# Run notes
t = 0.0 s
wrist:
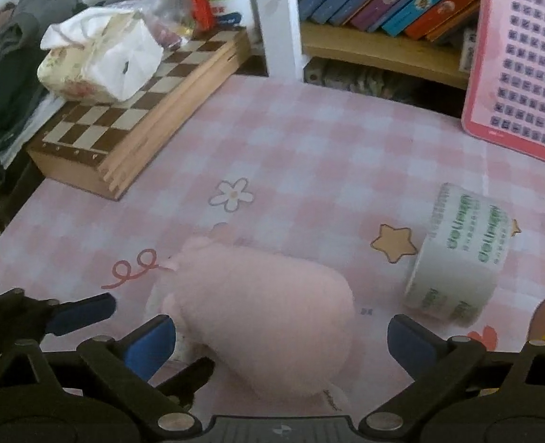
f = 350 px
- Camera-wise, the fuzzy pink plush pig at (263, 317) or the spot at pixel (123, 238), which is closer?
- The fuzzy pink plush pig at (263, 317).
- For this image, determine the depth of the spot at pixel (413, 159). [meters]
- About 0.312 meters.
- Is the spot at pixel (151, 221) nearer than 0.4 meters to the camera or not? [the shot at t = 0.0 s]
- Yep.
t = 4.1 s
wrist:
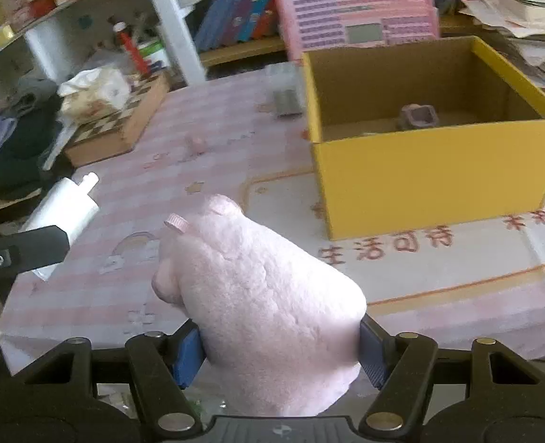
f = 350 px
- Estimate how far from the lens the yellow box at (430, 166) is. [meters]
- About 0.274 meters.
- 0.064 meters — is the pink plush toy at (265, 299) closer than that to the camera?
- Nope.
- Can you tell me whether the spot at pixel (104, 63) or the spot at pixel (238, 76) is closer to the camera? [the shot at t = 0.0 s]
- The spot at pixel (104, 63).
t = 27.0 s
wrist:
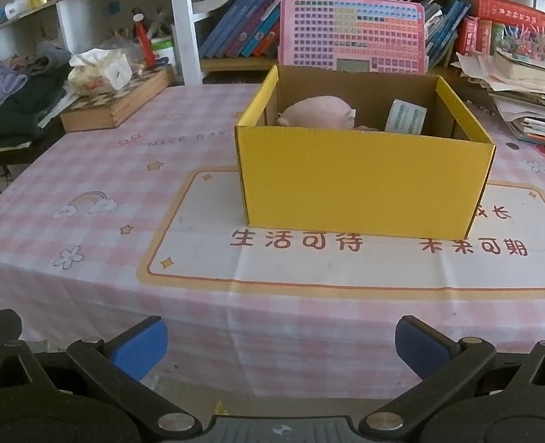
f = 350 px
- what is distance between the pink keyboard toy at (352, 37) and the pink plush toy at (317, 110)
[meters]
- About 0.368 meters.
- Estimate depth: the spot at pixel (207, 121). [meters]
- About 0.615 meters.
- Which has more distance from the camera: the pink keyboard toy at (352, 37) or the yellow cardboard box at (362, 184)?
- The pink keyboard toy.
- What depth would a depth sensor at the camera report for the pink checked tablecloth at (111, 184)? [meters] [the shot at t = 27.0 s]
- About 0.477 meters.
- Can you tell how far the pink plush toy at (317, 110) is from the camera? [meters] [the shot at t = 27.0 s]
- About 0.438 meters.
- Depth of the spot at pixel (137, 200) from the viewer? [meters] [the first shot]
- About 0.320 meters.
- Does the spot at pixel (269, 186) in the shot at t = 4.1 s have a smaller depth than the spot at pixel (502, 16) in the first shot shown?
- Nope.
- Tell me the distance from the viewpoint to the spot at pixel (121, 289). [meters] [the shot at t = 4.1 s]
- About 0.376 meters.
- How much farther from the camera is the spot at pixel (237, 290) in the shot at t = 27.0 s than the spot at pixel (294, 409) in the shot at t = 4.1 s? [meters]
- 0.208 meters.
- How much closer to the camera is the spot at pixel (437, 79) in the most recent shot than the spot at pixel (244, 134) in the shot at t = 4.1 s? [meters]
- 0.097 meters.
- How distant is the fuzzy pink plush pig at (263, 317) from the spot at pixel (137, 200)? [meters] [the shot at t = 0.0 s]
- About 0.212 meters.
